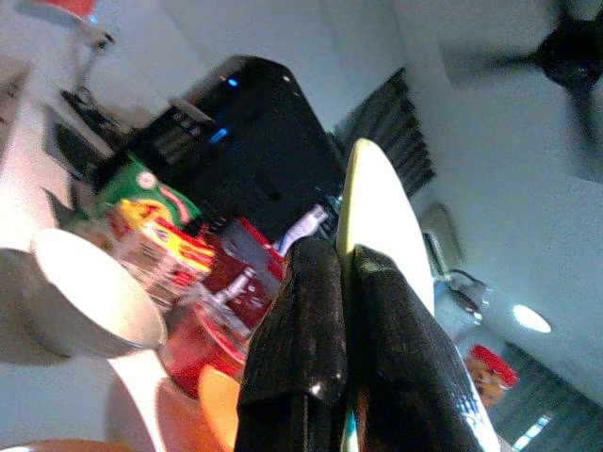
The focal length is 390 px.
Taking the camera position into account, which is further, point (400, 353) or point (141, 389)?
point (141, 389)

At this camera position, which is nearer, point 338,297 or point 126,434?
point 338,297

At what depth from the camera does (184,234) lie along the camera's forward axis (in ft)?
1.813

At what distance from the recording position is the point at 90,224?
0.499 metres

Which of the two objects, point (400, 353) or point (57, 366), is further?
point (57, 366)

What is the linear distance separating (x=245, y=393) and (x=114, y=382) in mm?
392

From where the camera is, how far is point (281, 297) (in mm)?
73

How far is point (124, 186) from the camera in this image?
0.526m

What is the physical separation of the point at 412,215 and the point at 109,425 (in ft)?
1.040

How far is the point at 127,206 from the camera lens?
1.615 ft

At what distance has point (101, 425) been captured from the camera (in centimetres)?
32.2

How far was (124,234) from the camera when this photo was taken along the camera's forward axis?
0.468 meters

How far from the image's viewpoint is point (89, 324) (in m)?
0.303

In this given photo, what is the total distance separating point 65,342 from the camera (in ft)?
1.029

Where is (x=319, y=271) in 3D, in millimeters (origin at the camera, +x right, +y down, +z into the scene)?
(3, 9, 76)

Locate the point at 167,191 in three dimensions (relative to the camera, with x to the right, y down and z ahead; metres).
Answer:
(-0.205, -0.053, 0.570)

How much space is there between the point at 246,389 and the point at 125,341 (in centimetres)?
31.2

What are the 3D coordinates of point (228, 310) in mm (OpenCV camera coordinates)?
(-120, 134, 608)

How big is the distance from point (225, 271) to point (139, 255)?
14.4 centimetres

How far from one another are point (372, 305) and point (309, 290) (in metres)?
0.012

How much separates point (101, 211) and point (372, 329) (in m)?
0.526

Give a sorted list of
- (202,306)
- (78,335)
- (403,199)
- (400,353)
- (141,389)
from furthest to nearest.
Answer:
(202,306), (141,389), (78,335), (403,199), (400,353)

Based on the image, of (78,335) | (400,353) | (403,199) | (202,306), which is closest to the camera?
(400,353)
